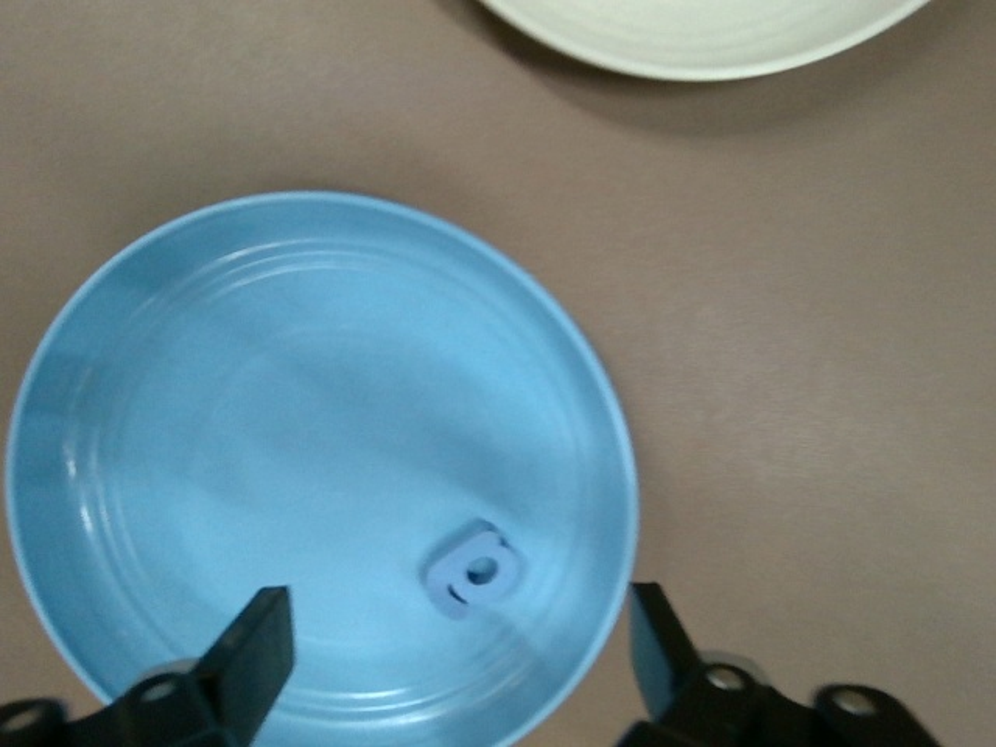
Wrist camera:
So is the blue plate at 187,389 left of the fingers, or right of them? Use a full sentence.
To bring the tool in line with the blue plate at 187,389, nudge it left.
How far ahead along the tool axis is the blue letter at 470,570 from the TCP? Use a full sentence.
The approach depth from the fingertips to the blue letter at 470,570 is about 4.6 cm.
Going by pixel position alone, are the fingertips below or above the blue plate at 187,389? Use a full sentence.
The fingertips appear below the blue plate at 187,389 in the photo.
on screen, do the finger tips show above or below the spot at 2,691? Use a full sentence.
The finger tips appear above the spot at 2,691 in the image.
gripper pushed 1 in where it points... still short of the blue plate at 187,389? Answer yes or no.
yes
